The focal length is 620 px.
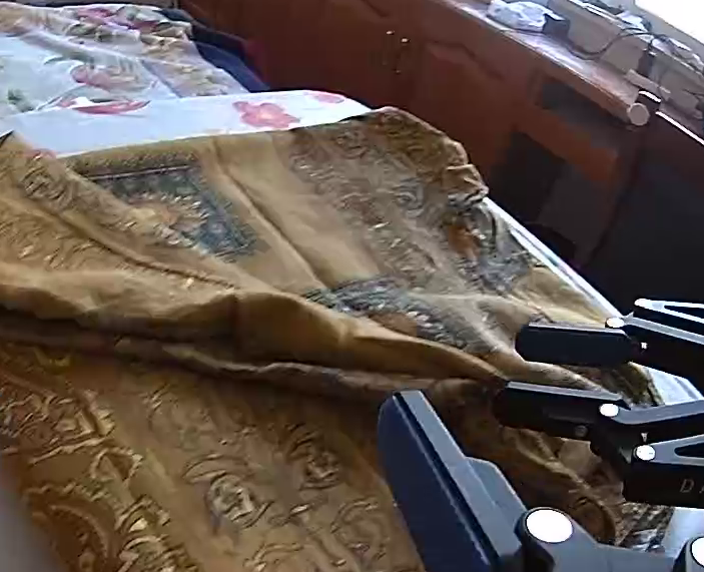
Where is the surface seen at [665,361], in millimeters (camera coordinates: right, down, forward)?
(125, 30, 220)

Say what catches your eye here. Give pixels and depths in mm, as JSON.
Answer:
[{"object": "gold-brown patterned cloth", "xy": [201, 374], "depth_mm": 231}, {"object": "wooden cabinet", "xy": [402, 33], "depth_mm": 1471}]

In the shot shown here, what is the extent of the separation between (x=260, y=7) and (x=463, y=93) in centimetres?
76.1

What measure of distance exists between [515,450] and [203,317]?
0.14 metres

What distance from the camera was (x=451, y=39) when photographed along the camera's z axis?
138.4cm

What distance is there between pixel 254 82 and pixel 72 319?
3.521 feet

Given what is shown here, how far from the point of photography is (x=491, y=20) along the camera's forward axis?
132.5 cm

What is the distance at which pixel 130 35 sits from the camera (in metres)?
1.20

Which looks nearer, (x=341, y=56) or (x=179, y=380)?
(x=179, y=380)

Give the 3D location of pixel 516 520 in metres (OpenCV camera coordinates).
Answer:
(0.025, 0.033, 0.084)

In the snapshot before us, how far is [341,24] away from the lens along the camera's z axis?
1.59 metres

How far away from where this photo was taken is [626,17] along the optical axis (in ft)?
4.62

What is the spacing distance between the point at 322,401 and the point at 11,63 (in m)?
1.03

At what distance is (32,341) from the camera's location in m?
0.21

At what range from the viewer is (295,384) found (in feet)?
0.78

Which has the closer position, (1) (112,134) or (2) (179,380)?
(2) (179,380)

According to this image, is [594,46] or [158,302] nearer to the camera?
[158,302]

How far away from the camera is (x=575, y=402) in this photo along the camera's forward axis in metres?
0.22
